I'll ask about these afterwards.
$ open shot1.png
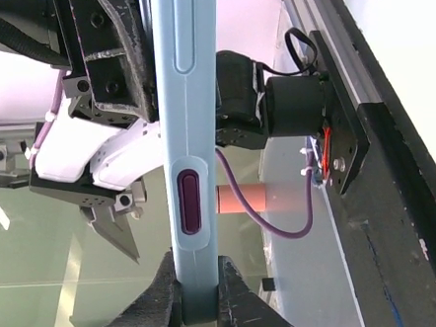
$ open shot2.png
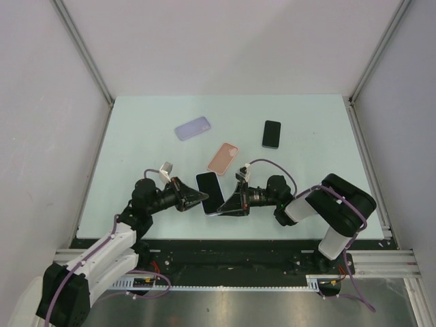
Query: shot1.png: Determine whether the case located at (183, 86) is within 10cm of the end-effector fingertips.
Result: yes
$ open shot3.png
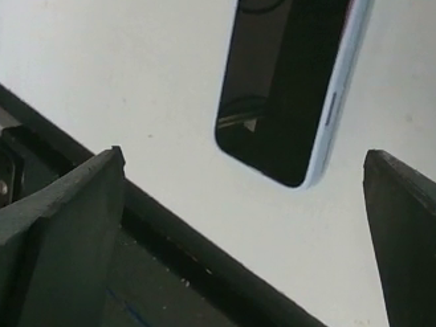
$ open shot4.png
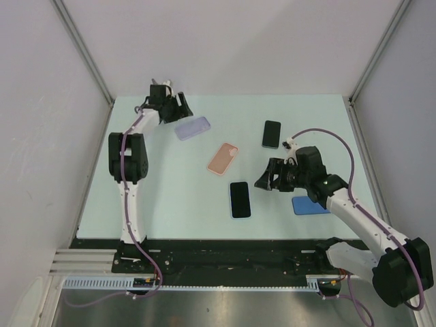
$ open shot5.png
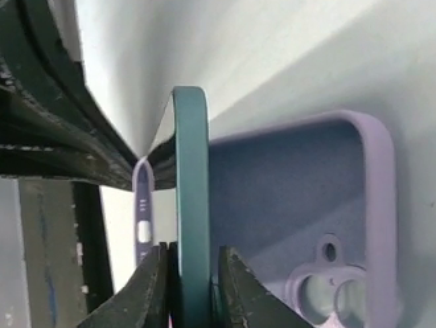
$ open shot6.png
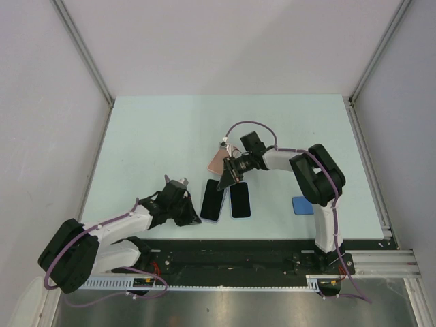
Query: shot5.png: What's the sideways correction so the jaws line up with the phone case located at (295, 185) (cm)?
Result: right 3.5
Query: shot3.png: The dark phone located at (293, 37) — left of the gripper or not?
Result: no
